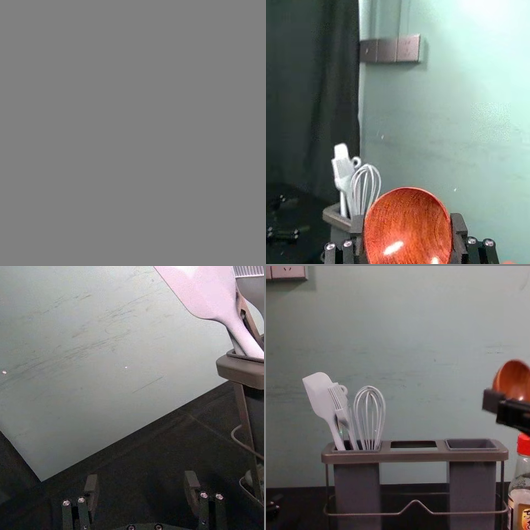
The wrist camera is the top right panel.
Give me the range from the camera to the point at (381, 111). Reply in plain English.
97.5 centimetres.
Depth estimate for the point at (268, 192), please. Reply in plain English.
Approximately 79.7 centimetres.
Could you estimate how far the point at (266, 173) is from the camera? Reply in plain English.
Looks like 84.5 centimetres.
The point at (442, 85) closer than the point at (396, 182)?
Yes
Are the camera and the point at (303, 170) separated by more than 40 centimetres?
Yes
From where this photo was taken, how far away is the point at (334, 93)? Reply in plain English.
It's 95.2 centimetres away.
